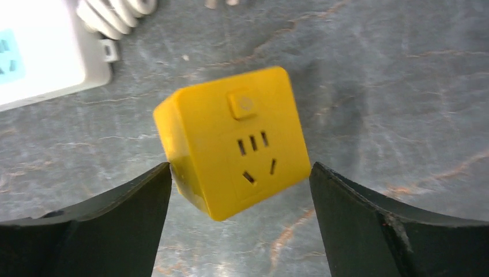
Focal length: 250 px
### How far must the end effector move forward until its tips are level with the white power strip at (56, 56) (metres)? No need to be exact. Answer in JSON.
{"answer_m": 0.06}

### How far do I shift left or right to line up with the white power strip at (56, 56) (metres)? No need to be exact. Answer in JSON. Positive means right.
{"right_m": -0.12}

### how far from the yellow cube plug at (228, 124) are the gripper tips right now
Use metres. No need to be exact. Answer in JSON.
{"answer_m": 0.05}

